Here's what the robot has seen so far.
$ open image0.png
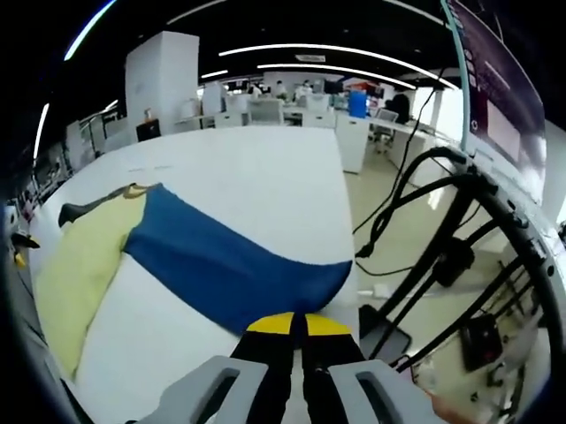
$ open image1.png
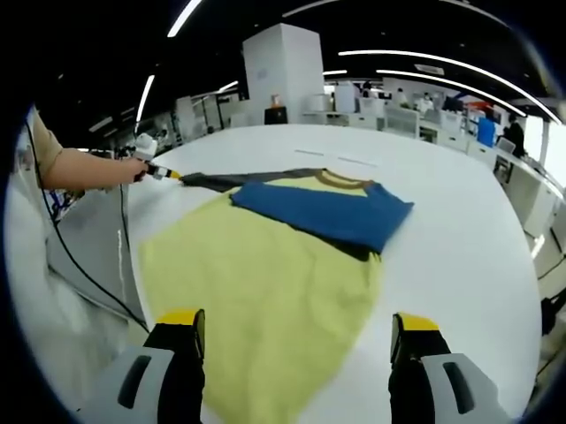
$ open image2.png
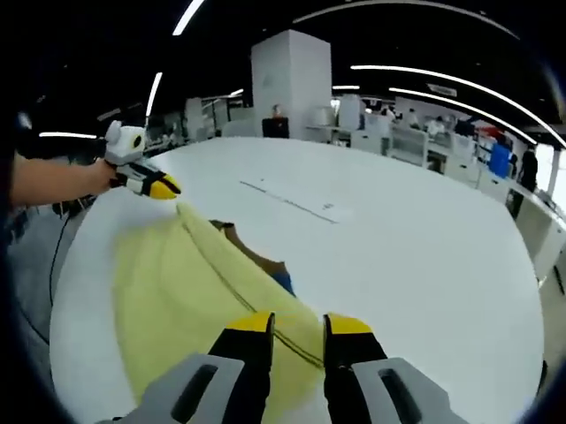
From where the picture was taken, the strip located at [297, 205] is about 33.4 cm away.
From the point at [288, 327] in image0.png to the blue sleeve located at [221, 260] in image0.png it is 12.3 cm.
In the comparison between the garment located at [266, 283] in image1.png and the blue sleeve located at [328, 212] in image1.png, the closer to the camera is the garment.
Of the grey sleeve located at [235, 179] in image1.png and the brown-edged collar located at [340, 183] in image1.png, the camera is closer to the brown-edged collar.
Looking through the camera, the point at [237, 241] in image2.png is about 24.3 cm away.
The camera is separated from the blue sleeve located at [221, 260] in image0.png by 18.5 cm.
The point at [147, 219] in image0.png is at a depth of 25.0 cm.
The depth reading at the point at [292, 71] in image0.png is 439.0 cm.
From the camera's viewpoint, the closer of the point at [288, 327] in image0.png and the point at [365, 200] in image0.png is the point at [288, 327] in image0.png.
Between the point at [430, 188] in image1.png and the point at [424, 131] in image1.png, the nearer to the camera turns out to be the point at [430, 188] in image1.png.
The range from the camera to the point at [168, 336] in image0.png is 11.5 cm.
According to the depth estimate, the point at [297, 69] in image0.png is 435.4 cm from the camera.
